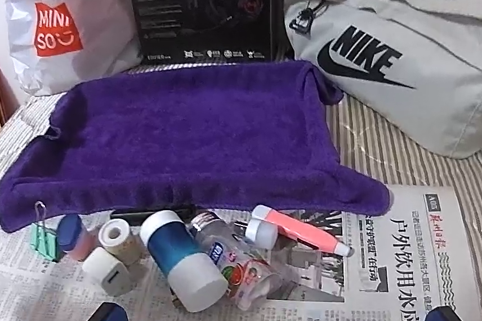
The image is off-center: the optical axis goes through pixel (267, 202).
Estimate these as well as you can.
Provide the 3D position vector of the white tape roll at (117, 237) in the camera's frame, axes x forward, y left, z up, in centimetres. Answer: (27.5, 13.7, -2.6)
